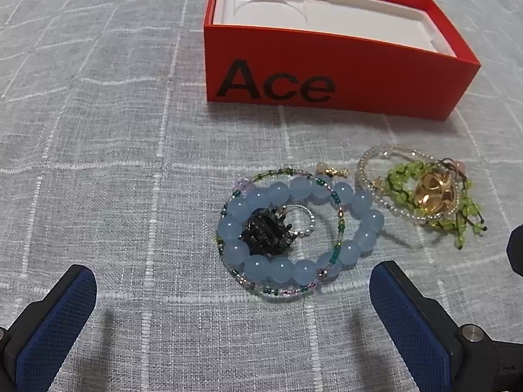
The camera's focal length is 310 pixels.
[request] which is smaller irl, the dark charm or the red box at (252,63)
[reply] dark charm
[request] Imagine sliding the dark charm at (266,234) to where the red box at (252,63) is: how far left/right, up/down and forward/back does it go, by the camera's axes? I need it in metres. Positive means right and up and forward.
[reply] [-0.004, +0.095, +0.043]
